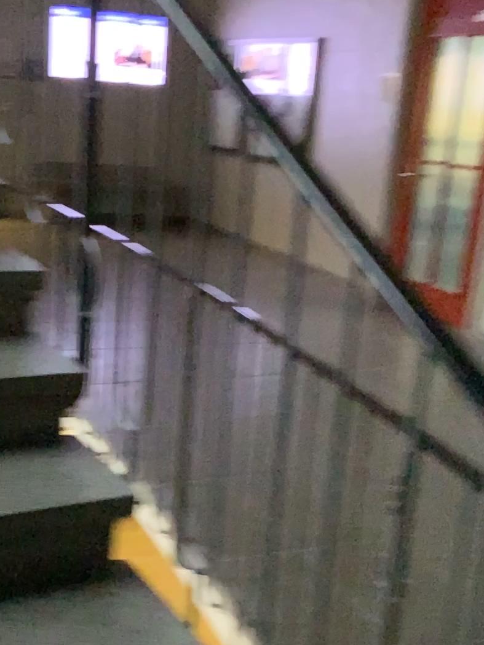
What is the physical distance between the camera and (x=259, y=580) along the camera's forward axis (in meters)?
3.10

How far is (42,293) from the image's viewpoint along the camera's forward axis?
7.64 ft

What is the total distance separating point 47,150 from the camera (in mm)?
2409

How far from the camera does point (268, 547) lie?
124 inches

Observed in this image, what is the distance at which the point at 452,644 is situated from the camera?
2778 millimetres

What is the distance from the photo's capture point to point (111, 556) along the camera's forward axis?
1.94 meters

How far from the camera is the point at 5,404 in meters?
1.98

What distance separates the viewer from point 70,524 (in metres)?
1.78
